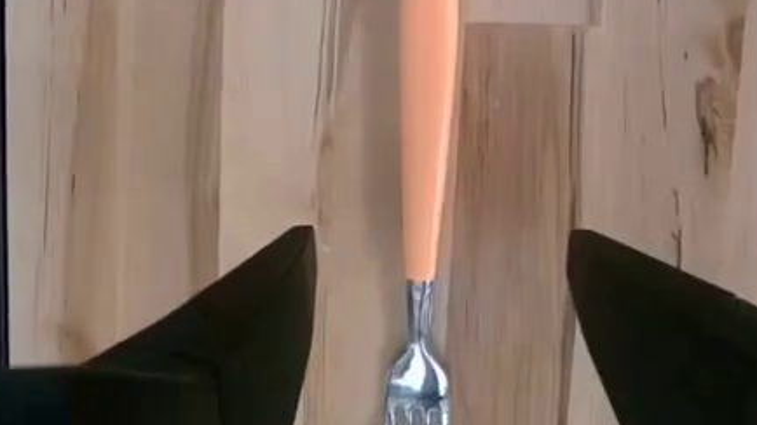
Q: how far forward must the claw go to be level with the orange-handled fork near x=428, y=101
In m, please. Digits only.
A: 0.09
